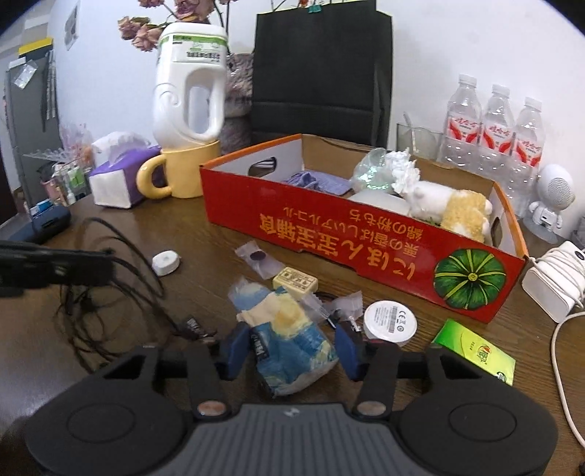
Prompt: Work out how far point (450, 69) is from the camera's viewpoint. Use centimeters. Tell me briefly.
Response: 33.0 cm, roughly.

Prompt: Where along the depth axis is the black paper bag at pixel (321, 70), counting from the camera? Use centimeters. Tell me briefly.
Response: Looks like 37.0 cm.

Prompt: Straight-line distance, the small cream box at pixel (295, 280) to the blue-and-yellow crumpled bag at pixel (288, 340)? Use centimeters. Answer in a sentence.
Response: I get 8.7 cm.

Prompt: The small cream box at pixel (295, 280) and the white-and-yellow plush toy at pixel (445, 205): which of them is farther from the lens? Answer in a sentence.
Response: The white-and-yellow plush toy sits farther back.

